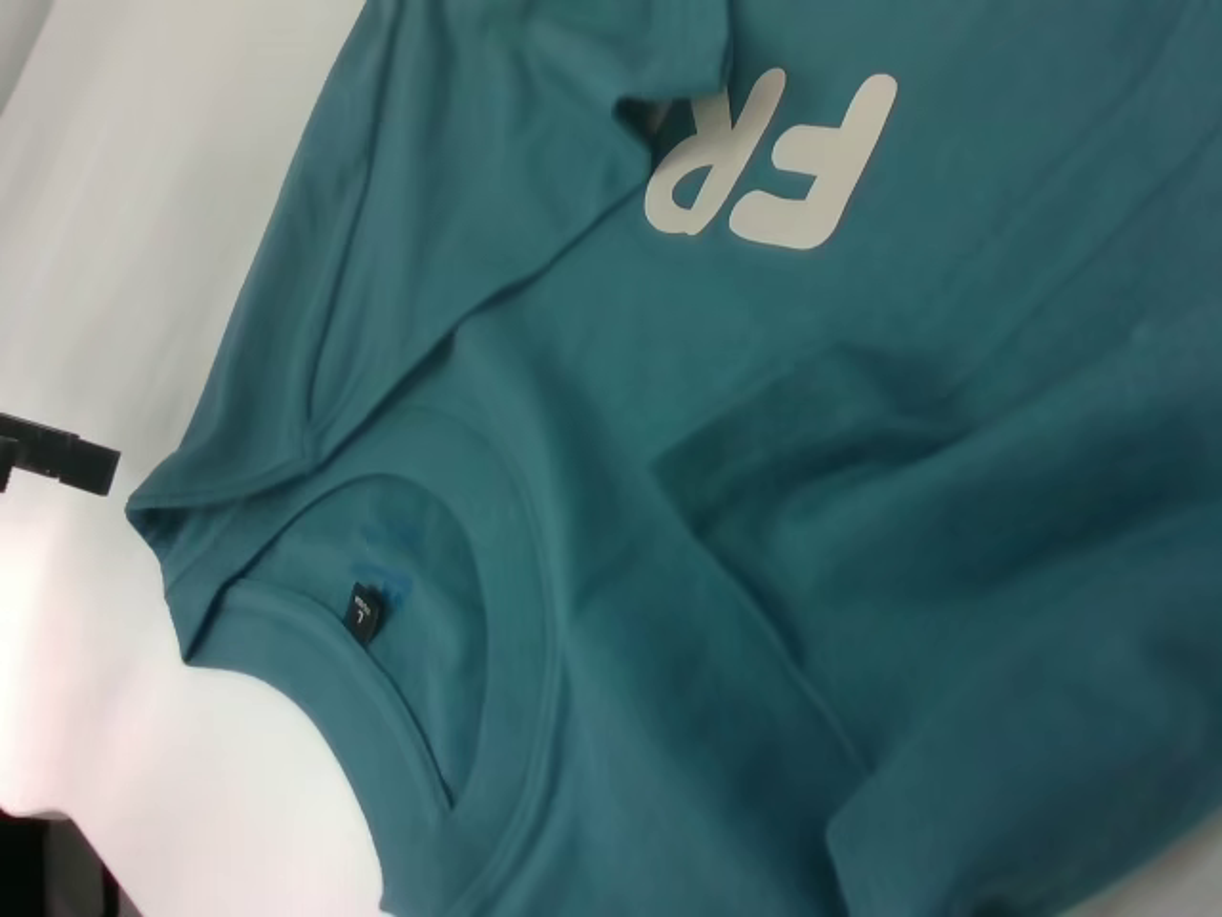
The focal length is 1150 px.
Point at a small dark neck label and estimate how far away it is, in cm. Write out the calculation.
Position in the image: (367, 606)
Opposite edges: (357, 637), (372, 590)
Span in pixels = sqrt((372 - 357)^2 + (637 - 590)^2) = 49 px
Actual span ≈ 1.5 cm
Depth = focal length * actual span / span in pixels = 1150 * 1.5 / 49 = 35.2 cm
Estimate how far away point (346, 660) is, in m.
0.354
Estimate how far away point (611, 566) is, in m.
0.289
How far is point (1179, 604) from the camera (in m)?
0.207
